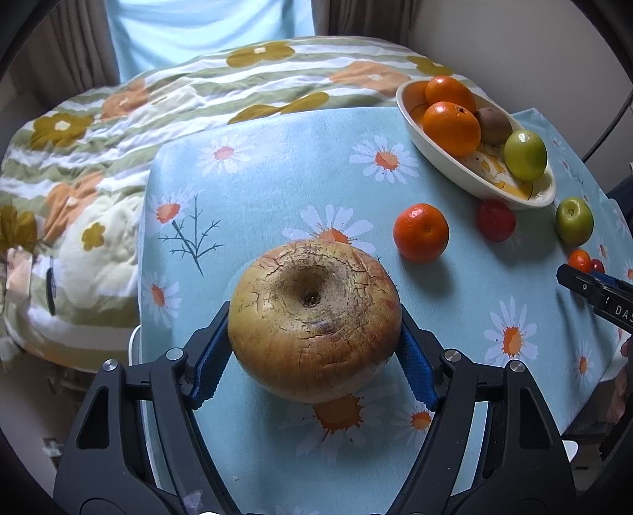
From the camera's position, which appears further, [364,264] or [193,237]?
[193,237]

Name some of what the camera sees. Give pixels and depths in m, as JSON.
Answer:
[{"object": "bowl", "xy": [443, 166], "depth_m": 0.167}, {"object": "counter", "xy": [277, 190], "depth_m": 0.180}, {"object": "apple", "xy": [313, 320], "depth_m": 0.074}]

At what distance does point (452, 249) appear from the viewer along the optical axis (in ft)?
0.520

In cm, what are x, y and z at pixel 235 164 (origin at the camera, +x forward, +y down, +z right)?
(19.3, -6.6, -6.7)

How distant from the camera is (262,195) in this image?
17.8 centimetres

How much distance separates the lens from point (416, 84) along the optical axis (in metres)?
0.218

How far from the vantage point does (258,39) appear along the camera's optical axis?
982 millimetres

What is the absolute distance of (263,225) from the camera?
0.165 meters

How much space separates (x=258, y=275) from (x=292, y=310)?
2.0 cm

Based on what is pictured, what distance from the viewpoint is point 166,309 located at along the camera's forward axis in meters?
0.132

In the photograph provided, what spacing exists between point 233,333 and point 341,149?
177mm

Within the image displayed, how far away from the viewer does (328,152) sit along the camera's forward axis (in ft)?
0.660

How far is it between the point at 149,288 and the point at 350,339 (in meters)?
0.123

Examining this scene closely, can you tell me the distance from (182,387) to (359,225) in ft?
0.467

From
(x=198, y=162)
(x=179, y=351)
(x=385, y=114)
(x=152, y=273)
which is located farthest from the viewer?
(x=385, y=114)

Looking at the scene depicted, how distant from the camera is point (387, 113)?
0.776ft

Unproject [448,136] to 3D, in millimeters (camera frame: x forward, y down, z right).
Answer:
(172, -91, 114)

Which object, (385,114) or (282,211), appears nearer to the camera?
(282,211)
